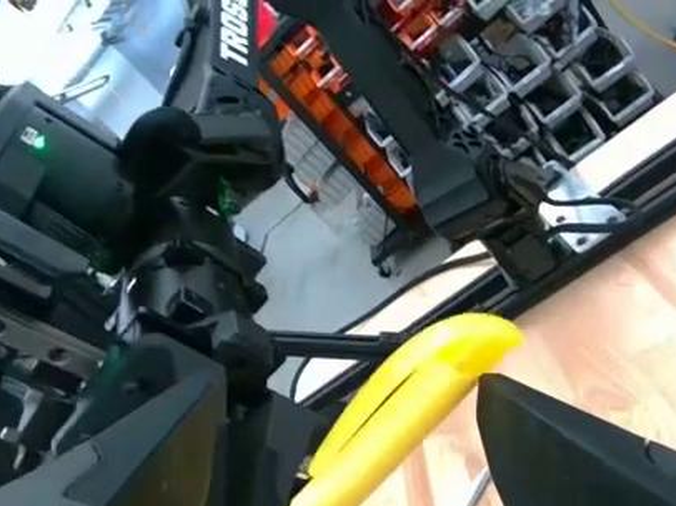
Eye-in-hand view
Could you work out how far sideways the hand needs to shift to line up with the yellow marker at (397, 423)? right by 1.0 centimeters
